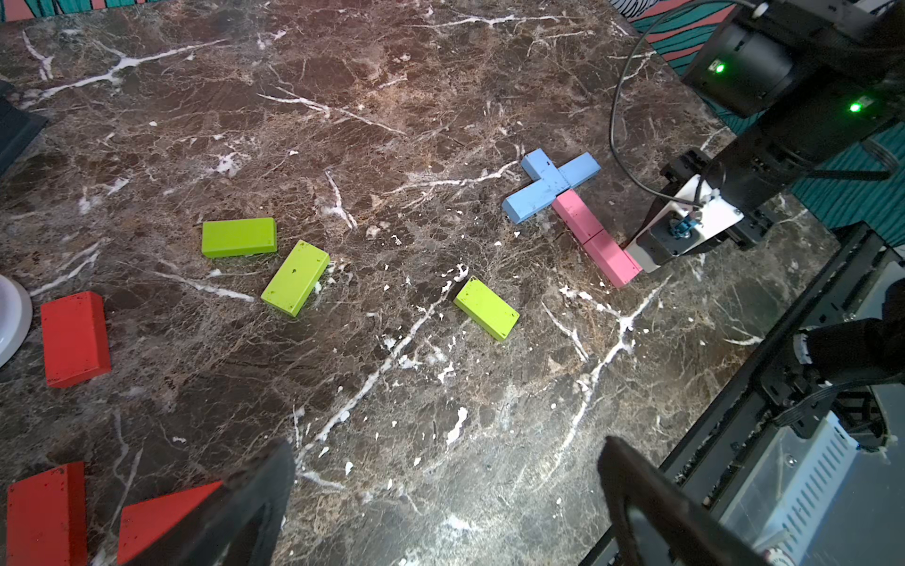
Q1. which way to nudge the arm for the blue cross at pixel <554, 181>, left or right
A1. Right.

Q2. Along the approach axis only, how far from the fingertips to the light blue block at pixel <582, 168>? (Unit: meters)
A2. 0.361 m.

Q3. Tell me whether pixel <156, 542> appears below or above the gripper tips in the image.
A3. Below.

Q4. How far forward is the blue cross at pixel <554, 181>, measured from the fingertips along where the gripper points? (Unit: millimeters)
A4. 333 mm.

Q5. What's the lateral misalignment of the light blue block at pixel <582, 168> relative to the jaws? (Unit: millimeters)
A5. Right 179 mm.

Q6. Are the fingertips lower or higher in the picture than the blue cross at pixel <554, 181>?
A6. Lower.

